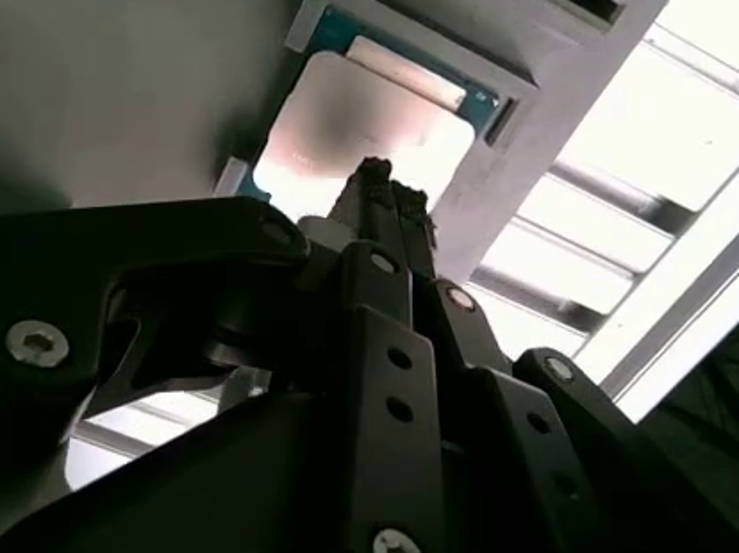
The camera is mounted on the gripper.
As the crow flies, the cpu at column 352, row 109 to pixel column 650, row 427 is 138.9 centimetres.
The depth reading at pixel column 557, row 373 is 11.9 centimetres.
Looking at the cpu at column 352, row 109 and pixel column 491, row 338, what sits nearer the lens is pixel column 491, row 338.
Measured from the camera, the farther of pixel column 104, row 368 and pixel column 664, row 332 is pixel column 664, row 332.
